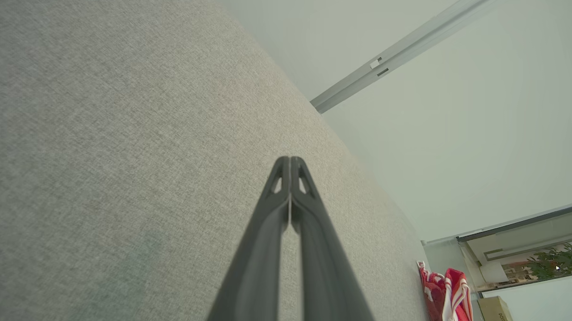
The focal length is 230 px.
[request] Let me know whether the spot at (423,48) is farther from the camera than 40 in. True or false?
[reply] false
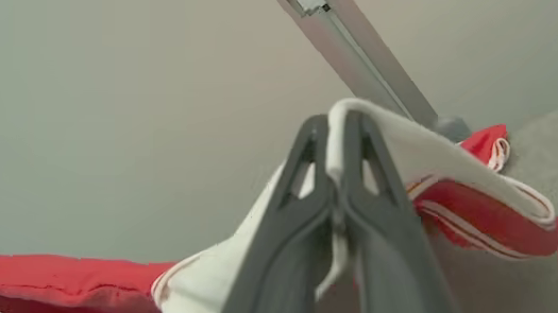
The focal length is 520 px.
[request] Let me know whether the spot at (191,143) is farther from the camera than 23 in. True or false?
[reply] true
